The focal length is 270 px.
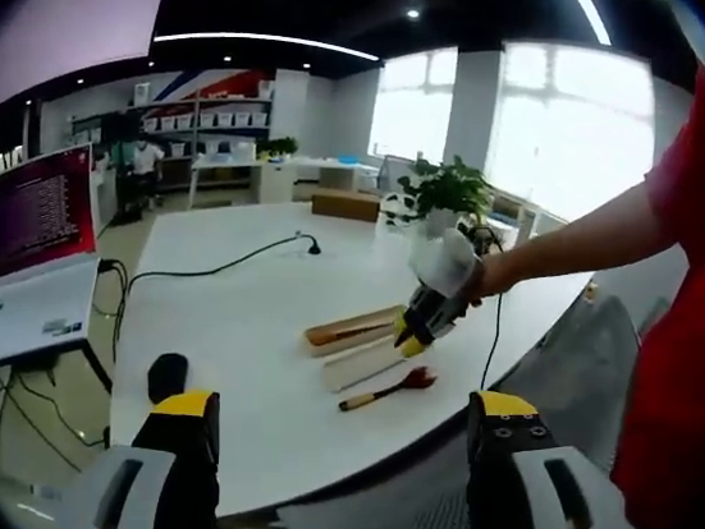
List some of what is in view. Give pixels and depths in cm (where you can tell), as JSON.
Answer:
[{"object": "laptop", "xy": [31, 256]}, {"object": "lid", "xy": [361, 364], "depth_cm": 43.4}, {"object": "potted plant", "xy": [440, 192], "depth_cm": 111.1}, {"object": "worktop", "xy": [236, 320], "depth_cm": 48.8}]

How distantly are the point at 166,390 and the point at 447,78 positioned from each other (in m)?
4.05

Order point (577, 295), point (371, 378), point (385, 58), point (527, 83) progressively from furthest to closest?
point (385, 58)
point (527, 83)
point (577, 295)
point (371, 378)

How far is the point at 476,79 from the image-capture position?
94.01 inches

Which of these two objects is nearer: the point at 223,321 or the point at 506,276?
the point at 506,276

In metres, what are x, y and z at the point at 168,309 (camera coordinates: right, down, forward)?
(-0.388, 0.093, 0.469)

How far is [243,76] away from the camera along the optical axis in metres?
4.41

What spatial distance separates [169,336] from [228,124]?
222.54 inches

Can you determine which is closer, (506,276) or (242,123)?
(506,276)

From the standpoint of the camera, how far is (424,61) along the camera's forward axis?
3130 mm

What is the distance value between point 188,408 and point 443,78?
4.09 meters

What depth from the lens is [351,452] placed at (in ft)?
0.94

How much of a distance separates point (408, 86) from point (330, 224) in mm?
3691

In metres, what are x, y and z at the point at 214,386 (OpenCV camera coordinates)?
(-0.209, 0.183, 0.341)

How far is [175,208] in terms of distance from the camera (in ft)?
11.80

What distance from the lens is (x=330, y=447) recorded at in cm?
28.9

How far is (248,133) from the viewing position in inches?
192.81

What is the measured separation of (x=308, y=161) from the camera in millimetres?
3495
